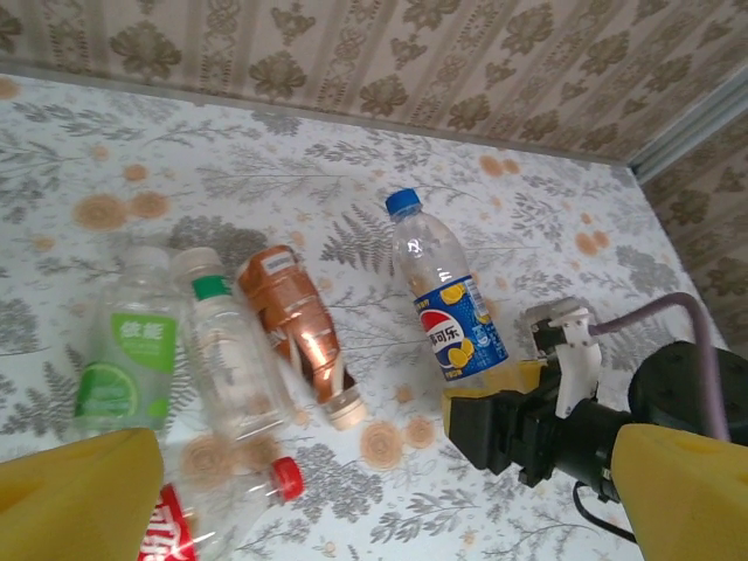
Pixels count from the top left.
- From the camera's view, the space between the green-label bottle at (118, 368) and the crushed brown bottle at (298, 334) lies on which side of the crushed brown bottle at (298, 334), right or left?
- Left
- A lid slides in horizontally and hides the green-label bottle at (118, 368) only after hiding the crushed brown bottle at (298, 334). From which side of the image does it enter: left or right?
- Right
